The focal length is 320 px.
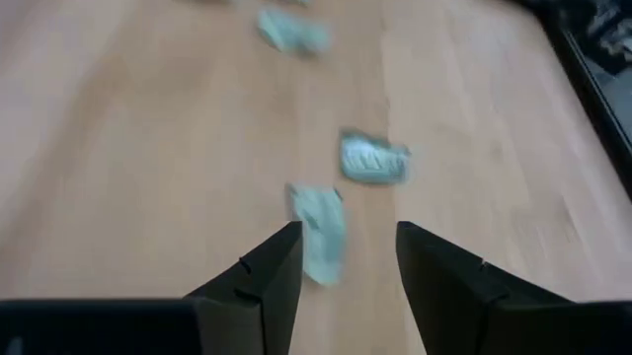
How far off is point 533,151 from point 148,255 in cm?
33.6

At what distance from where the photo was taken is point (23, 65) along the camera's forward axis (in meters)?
0.163

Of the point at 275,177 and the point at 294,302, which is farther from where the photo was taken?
the point at 275,177

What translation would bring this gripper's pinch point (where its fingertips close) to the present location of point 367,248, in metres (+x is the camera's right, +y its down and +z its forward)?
(0.019, 0.023, 0.081)

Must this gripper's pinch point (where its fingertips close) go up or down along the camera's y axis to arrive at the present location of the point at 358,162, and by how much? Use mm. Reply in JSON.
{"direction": "up", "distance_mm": 30}

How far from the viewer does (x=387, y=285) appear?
183 millimetres

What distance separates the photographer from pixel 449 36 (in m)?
0.351

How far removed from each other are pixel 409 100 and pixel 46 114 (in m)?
0.243

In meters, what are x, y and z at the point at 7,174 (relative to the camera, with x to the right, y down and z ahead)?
(-0.136, -0.002, 0.139)

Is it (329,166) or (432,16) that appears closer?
(329,166)

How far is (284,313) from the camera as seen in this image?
0.250 feet

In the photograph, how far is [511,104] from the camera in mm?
334

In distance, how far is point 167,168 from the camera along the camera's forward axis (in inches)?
6.56

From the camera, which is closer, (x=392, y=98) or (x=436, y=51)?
(x=392, y=98)

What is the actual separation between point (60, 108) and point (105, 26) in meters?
0.066

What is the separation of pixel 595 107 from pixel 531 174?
0.653ft

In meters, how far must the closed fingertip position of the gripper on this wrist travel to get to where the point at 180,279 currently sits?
0.086

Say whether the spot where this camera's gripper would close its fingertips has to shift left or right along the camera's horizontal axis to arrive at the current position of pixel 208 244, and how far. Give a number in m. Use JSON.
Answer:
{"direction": "left", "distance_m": 0.064}

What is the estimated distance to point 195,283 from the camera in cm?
14.7

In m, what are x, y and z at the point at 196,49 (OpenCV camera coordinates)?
(-0.080, -0.085, 0.210)

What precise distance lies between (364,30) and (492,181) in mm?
175

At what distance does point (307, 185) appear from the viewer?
193 millimetres

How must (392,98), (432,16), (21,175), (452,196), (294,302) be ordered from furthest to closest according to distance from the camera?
1. (432,16)
2. (392,98)
3. (452,196)
4. (21,175)
5. (294,302)

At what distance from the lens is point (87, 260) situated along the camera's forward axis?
135 mm

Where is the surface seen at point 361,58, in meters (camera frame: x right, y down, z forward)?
(0.038, -0.103, 0.273)

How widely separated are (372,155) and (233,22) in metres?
0.142

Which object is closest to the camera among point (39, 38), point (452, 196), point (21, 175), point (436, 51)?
point (21, 175)
